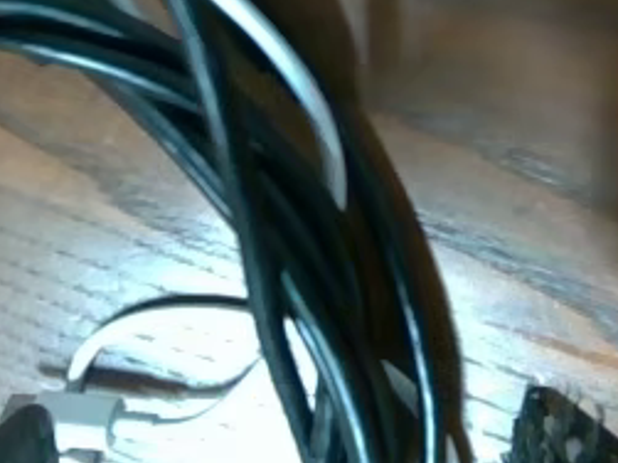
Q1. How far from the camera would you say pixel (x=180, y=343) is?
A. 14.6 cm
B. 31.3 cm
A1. A

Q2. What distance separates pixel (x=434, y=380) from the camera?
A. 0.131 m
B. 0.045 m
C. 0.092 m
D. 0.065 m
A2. A

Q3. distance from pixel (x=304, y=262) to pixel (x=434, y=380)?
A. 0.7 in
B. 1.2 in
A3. B

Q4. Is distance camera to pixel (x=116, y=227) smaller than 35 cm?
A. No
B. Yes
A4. B

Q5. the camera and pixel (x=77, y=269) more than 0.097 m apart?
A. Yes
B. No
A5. A

